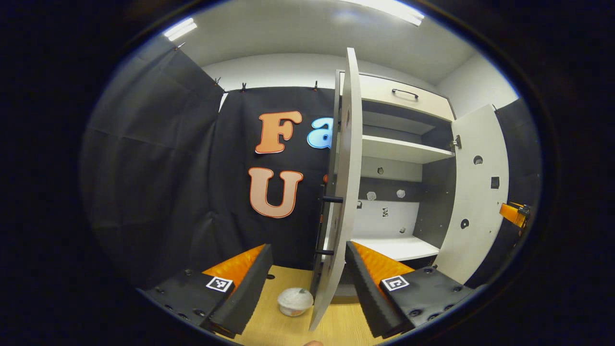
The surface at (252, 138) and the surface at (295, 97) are 0.351 m apart.
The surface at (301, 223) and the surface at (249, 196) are 0.316 m apart.
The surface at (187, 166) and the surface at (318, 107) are 0.821 m apart.
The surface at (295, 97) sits 0.759 m from the camera.
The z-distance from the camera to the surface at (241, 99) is 0.776 m.
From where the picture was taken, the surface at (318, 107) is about 0.748 m away.
